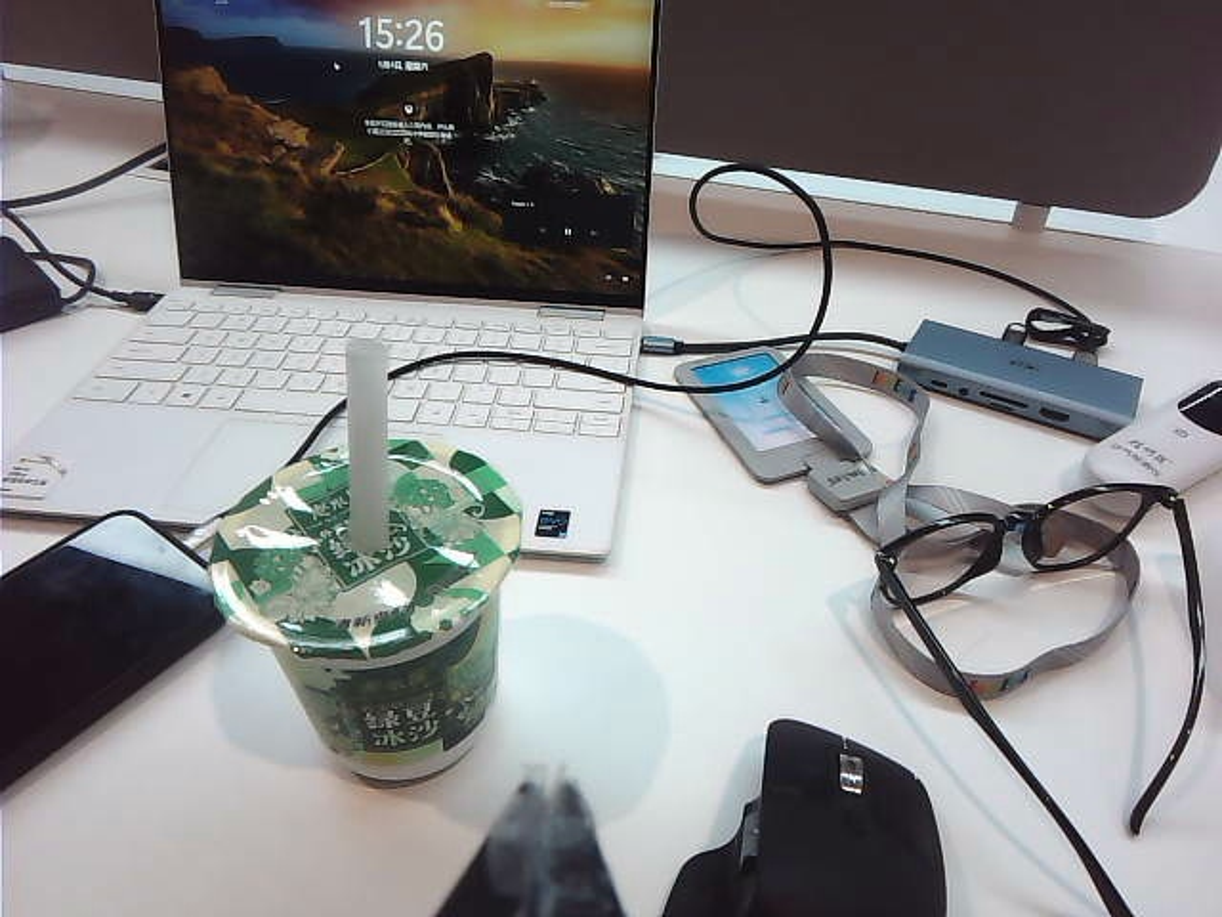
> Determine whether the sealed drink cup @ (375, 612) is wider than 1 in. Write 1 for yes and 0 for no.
1
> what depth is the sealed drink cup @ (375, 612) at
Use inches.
9.3
